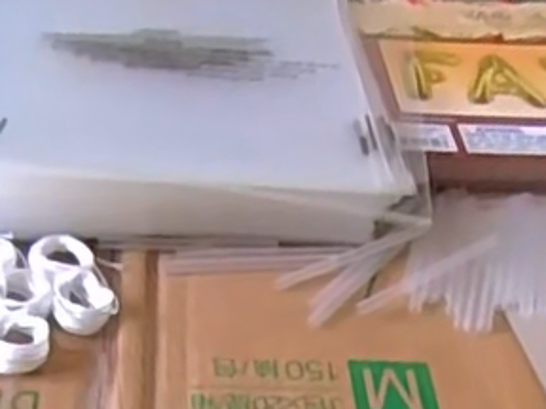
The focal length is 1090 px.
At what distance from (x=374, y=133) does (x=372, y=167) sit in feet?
0.105

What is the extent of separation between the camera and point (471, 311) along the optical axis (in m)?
0.481

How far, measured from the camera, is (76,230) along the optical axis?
49.5cm

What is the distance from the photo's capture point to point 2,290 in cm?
46.0

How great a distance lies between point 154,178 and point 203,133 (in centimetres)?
4.5

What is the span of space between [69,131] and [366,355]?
6.93 inches

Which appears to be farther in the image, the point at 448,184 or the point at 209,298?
the point at 448,184

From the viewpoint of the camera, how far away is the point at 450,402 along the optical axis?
43.9 cm

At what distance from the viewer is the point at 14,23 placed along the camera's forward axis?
59.7 cm

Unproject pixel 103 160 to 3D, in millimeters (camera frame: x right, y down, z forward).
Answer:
(-78, -20, 499)

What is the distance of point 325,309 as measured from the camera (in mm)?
475

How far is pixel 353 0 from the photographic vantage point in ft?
2.165

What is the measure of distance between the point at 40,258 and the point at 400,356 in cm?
16.2

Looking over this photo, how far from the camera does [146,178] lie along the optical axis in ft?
1.617

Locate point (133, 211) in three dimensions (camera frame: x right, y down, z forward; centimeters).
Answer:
(-6.4, 0.3, 49.7)

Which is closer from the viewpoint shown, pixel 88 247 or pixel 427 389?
pixel 427 389

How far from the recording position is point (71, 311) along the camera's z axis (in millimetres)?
455

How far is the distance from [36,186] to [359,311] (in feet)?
0.505

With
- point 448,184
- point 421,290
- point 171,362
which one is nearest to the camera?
point 171,362

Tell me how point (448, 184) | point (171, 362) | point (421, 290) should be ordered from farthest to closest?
point (448, 184)
point (421, 290)
point (171, 362)

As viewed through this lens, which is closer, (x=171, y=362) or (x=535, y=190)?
(x=171, y=362)

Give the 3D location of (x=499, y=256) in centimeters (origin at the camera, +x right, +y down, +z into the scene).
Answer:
(10.4, 2.4, 50.9)

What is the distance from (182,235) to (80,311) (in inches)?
2.65
